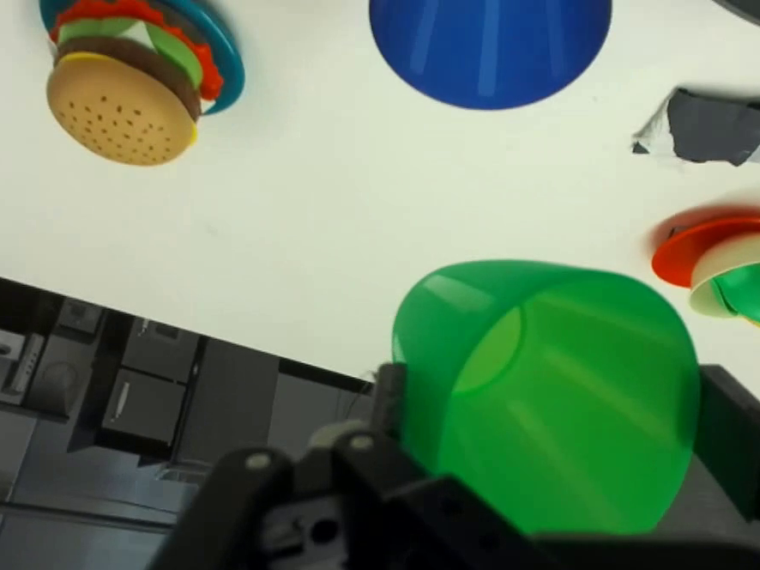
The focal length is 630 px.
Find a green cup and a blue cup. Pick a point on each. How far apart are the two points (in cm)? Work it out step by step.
Green cup: at (544, 348), depth ≈ 20.4 cm
Blue cup: at (490, 54), depth ≈ 22.9 cm
Offset in the image plane ≈ 10.7 cm
Depth offset = 22.9 - 20.4 = 2.5 cm
Straight-line distance = √(offset in the image plane² + depth offset²) = √(10.7² + 2.5²) = 11.0 cm
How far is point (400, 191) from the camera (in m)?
0.446
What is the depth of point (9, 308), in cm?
218.5
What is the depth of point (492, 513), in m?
0.092
